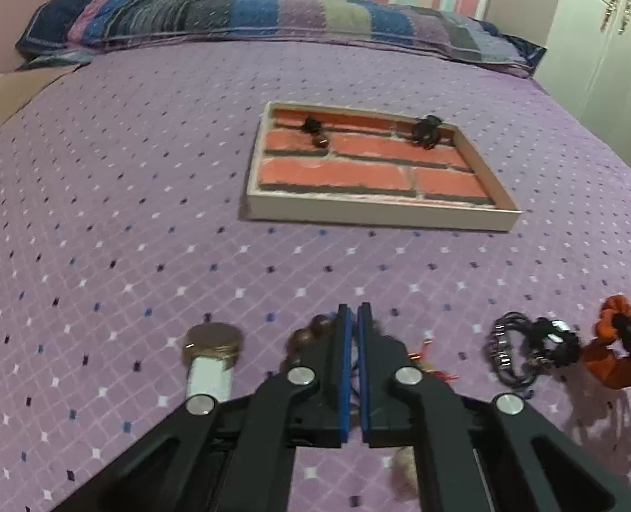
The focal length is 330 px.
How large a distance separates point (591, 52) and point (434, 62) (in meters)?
0.952

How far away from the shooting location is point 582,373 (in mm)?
231

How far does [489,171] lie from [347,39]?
81.1 cm

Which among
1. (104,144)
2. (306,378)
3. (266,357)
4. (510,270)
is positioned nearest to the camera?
(306,378)

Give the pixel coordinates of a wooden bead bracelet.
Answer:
(308, 335)

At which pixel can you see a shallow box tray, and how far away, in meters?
[383,218], 0.346 meters

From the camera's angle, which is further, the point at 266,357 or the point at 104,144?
the point at 104,144

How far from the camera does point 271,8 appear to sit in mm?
867

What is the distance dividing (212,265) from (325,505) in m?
0.223

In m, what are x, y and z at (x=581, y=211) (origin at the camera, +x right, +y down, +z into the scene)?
(0.461, -0.068, 0.425)

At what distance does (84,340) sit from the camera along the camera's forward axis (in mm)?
223

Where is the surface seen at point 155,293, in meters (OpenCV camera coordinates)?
(-0.143, 0.036, 0.266)

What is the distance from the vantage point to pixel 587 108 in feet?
3.744

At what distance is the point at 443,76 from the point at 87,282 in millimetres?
1009

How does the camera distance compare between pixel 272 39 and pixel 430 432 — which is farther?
pixel 272 39

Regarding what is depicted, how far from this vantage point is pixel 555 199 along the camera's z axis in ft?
1.439

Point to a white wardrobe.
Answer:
(616, 11)

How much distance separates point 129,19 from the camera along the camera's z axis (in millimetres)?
804

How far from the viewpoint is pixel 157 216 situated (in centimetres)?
33.2

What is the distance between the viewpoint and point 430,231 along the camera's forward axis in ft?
1.175

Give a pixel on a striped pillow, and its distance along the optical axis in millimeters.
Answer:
(271, 17), 871 millimeters
